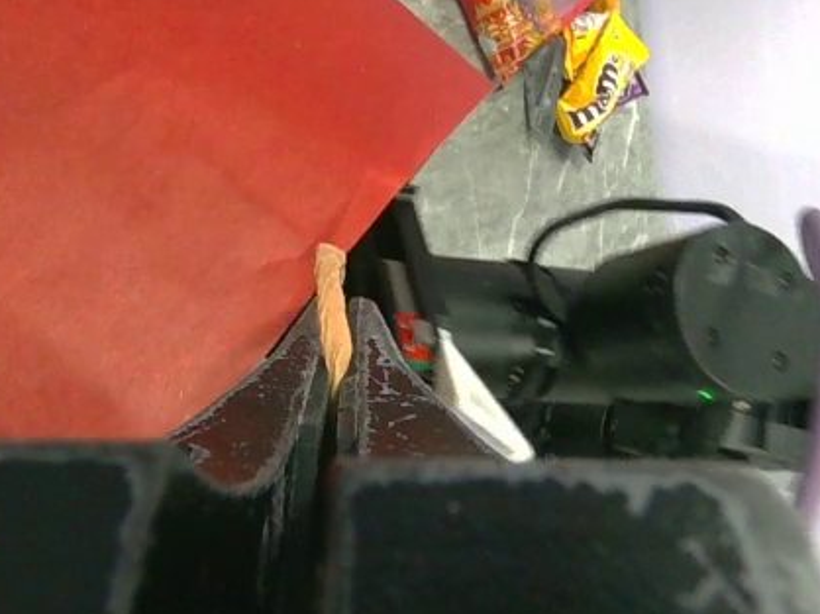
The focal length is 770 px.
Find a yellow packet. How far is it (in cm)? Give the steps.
Position in the image: (607, 51)
Edge pixels: (565, 55), (623, 95)
Apparent size = √((623 − 565)² + (95 − 55)²) = 70 px
Physical size ≈ 6.4 cm
Distance = focal length × physical size / apparent size = 770 × 6.4 / 70 = 70.4 cm
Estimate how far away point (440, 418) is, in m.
0.091
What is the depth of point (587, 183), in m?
0.742
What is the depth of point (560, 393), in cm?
30.9
